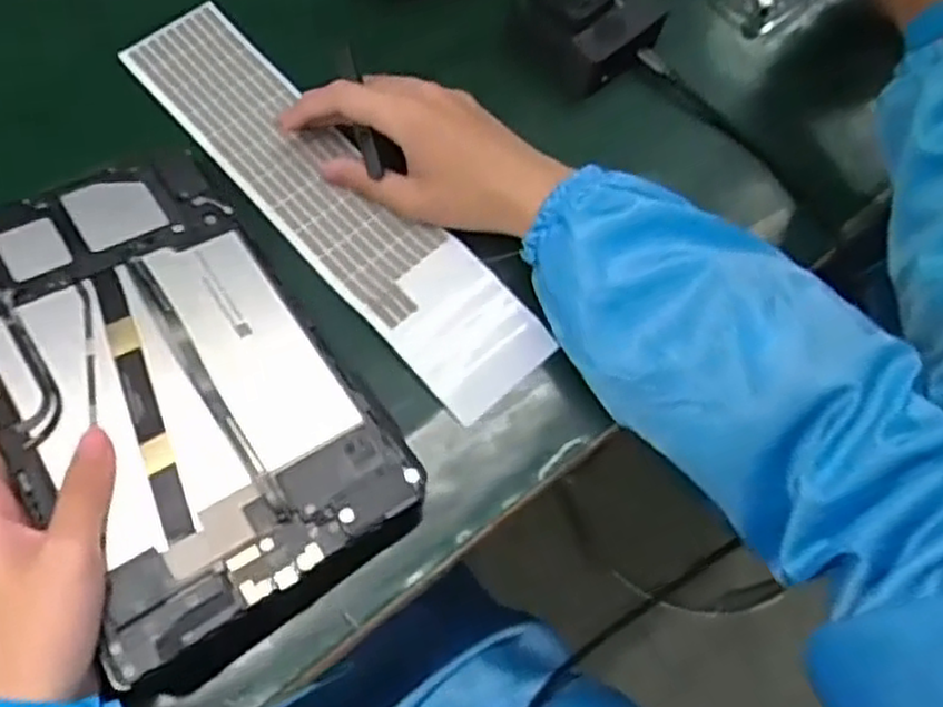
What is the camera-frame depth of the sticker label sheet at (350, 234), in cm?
49.1
